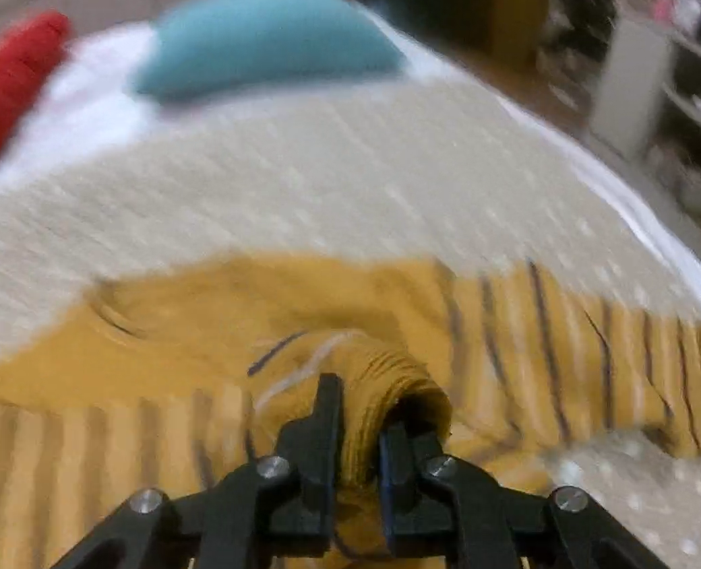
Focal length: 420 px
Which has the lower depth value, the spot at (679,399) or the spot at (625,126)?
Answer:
the spot at (679,399)
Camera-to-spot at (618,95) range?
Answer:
129 cm
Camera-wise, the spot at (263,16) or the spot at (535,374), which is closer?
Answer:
the spot at (535,374)
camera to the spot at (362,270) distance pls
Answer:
29 cm
